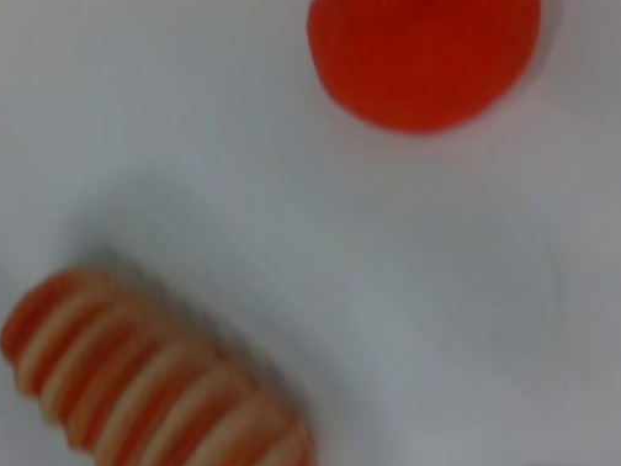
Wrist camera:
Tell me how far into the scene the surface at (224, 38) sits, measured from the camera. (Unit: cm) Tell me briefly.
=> The camera is 32.3 centimeters from the surface at (224, 38).
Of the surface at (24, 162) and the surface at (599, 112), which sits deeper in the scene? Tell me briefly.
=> The surface at (24, 162) is further.
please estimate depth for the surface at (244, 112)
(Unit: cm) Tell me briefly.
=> The camera is 31.5 centimeters from the surface at (244, 112).
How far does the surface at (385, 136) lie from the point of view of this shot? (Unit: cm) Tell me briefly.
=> It's 29.6 centimeters away.
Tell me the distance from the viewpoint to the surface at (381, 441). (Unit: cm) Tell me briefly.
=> Approximately 27.9 centimeters.
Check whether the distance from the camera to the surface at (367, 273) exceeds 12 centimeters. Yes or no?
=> Yes.
